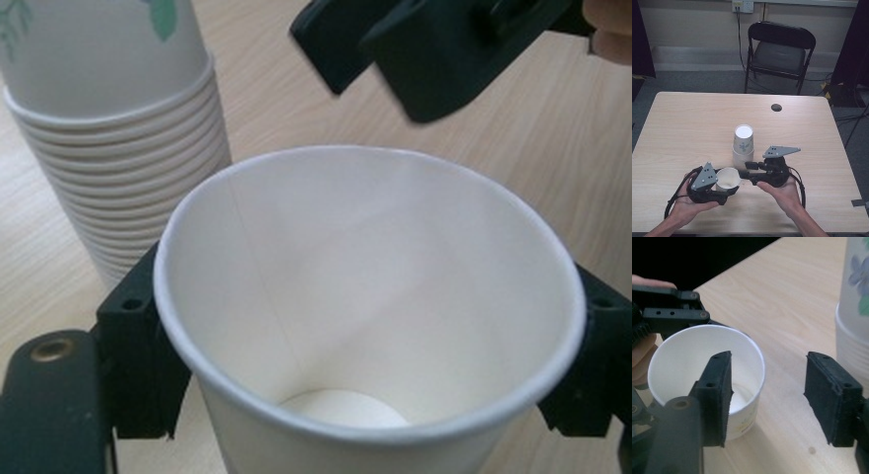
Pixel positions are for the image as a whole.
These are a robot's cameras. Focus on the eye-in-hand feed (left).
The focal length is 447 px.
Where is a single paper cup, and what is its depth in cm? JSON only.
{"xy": [370, 311], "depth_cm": 10.7}
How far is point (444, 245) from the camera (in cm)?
9.0
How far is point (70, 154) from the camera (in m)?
0.145
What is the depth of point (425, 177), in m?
0.089
